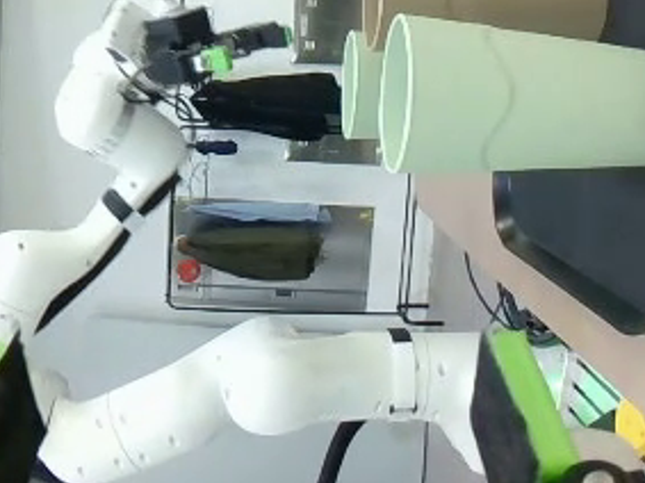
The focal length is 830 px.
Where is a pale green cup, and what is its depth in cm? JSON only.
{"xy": [477, 99], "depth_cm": 40.1}
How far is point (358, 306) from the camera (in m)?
4.219
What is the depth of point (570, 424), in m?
0.822
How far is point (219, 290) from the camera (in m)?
4.316
